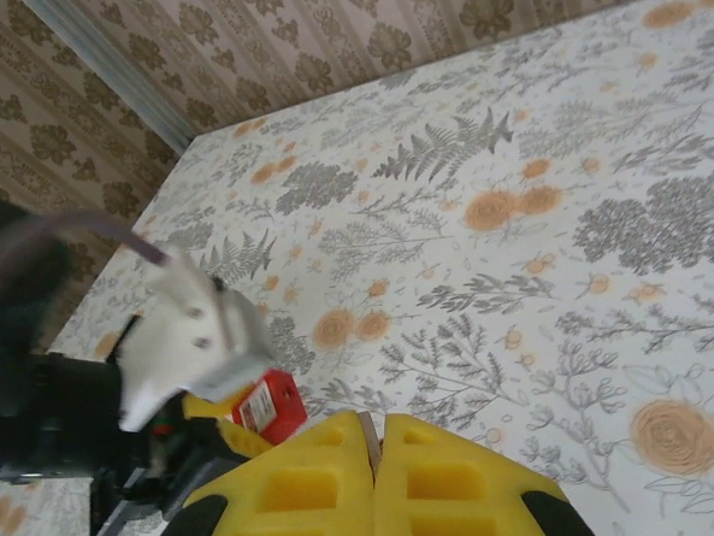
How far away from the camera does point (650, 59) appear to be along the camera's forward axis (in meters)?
0.41

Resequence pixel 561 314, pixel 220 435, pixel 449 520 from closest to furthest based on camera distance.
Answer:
pixel 449 520, pixel 220 435, pixel 561 314

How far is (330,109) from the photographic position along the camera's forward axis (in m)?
0.68

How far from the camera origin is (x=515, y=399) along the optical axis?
30.2 centimetres

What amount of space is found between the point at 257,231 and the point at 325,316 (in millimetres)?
195

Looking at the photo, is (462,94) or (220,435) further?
(462,94)

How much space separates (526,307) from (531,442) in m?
0.10

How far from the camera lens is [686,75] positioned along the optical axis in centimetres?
38.2

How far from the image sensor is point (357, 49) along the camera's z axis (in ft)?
2.22

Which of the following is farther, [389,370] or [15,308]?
[389,370]

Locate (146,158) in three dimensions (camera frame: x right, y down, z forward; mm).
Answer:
(-406, -211, 906)

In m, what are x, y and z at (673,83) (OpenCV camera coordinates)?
(0.268, -0.156, 0.385)

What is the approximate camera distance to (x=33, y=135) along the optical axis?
2.464 feet

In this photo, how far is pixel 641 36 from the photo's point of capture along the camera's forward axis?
0.44m

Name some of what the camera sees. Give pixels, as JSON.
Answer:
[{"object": "thin metal blade", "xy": [367, 433]}]

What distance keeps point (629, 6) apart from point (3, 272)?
58.0cm

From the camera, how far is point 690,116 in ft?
1.17

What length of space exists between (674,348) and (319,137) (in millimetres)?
496
